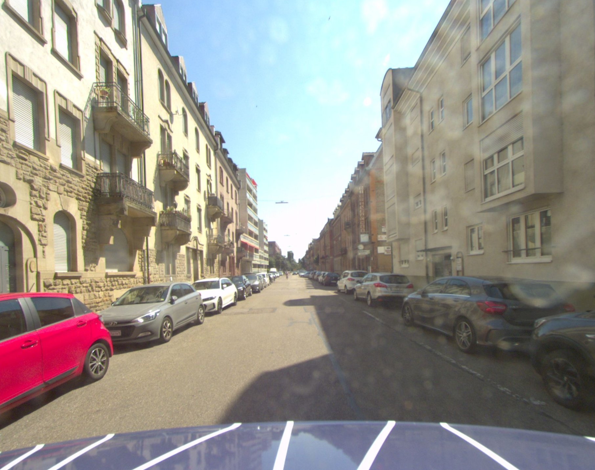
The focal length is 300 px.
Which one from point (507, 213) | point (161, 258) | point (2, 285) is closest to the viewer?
point (2, 285)

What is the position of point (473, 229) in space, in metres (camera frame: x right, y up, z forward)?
(7.45, 0.16, 13.05)

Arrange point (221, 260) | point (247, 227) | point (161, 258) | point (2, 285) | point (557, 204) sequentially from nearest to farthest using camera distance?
point (2, 285), point (557, 204), point (161, 258), point (221, 260), point (247, 227)

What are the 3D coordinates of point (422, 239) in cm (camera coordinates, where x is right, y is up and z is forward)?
(750, -36, 1834)

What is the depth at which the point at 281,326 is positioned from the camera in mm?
8890

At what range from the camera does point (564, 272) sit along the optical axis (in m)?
8.41

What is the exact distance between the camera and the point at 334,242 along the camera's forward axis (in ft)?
215

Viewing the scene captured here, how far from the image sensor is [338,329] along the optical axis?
8391 millimetres

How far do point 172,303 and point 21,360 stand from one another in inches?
171

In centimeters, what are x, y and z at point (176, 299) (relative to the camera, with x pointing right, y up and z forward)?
(-384, -204, 921)

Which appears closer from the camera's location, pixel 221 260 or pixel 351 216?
pixel 221 260

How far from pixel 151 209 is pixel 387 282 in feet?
36.6

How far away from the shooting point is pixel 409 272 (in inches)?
807

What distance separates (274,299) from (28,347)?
14320 mm

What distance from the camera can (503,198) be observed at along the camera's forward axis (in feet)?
33.3

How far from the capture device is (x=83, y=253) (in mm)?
10506

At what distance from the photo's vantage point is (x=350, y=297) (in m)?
18.4

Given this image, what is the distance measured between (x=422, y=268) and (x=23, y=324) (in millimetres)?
18336

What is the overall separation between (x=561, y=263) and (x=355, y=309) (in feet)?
22.2

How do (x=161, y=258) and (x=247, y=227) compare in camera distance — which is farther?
(x=247, y=227)

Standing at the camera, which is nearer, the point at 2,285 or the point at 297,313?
the point at 2,285

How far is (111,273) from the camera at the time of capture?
490 inches

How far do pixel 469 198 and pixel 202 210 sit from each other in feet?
67.2
